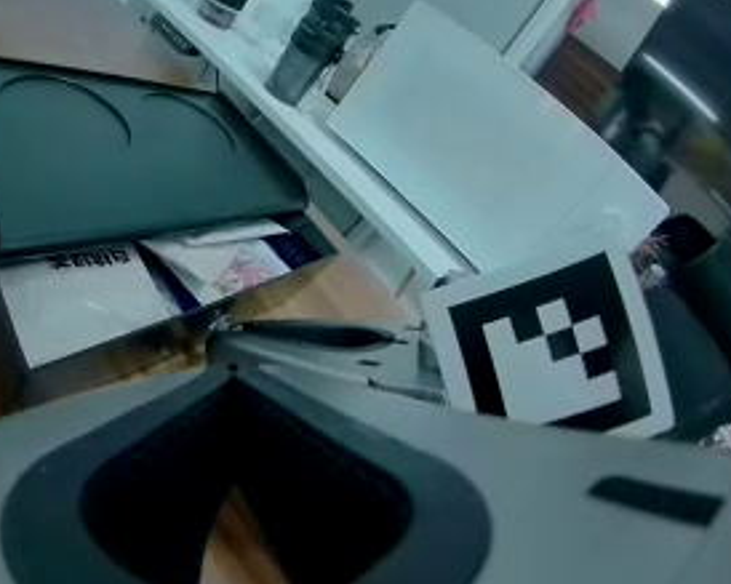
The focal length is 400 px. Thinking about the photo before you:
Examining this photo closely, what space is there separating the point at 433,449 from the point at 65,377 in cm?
14.0

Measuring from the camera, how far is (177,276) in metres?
0.188

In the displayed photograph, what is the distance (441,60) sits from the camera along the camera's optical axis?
52.1 centimetres

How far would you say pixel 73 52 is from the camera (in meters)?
0.317

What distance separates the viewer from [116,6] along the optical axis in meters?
0.471

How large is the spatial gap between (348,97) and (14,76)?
1.658 feet

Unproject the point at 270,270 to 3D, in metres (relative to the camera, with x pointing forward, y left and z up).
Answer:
(0.248, 0.057, 0.012)

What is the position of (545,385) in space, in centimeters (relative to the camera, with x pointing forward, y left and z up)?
(13.0, -5.4, -2.9)

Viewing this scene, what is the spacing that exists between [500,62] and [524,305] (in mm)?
495

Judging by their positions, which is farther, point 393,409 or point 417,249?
point 417,249

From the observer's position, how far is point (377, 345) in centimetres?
20.3

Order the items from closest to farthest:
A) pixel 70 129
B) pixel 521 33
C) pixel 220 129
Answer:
pixel 70 129
pixel 220 129
pixel 521 33

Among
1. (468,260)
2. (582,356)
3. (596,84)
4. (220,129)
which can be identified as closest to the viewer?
(582,356)

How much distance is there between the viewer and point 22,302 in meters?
0.118

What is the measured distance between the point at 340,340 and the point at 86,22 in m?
0.542

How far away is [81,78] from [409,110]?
0.465m

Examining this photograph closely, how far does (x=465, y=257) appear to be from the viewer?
62.7 centimetres

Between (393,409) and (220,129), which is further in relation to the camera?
(220,129)

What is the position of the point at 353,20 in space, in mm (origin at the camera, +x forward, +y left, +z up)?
(531, -5, 403)

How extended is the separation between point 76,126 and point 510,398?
0.234 m

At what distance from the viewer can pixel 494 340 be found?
5.21 inches

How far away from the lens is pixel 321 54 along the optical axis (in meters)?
0.555

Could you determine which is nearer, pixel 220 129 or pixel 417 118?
pixel 220 129
